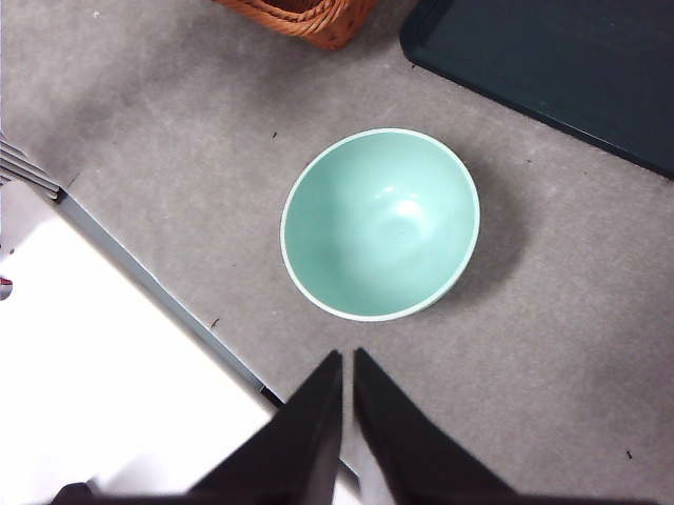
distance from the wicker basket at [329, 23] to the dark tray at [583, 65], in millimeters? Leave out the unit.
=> 175
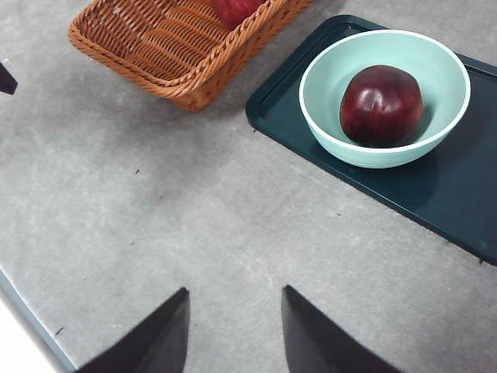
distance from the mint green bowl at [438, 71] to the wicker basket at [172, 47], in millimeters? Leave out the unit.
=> 282
